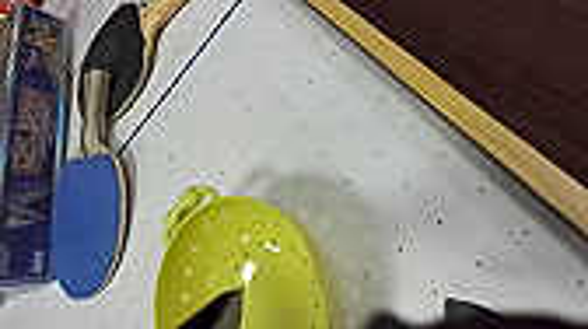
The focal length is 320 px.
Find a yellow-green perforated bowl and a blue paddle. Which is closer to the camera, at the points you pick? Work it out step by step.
Yellow-green perforated bowl: at (239, 246), depth ≈ 21.3 cm
Blue paddle: at (89, 225), depth ≈ 33.3 cm
Compare the depths: 21.3 < 33.3
Answer: yellow-green perforated bowl
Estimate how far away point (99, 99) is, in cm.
36.0
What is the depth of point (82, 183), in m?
0.350
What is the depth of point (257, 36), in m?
0.266
